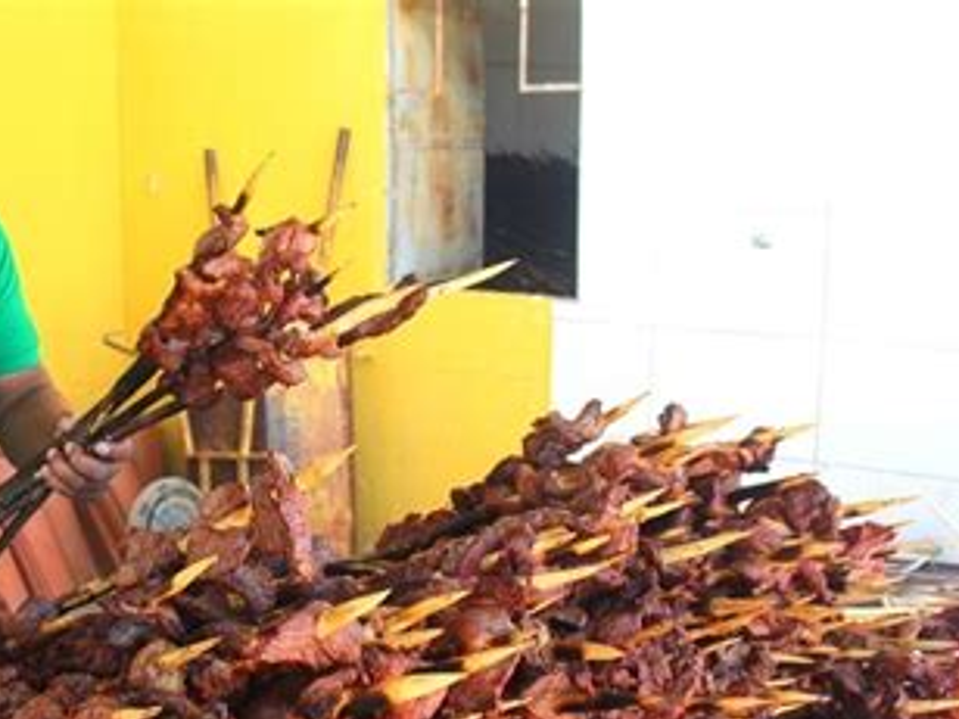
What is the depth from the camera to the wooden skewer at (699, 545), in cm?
250.2
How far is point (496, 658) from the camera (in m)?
2.012
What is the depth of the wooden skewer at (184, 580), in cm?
199.6
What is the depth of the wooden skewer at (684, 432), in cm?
288.5
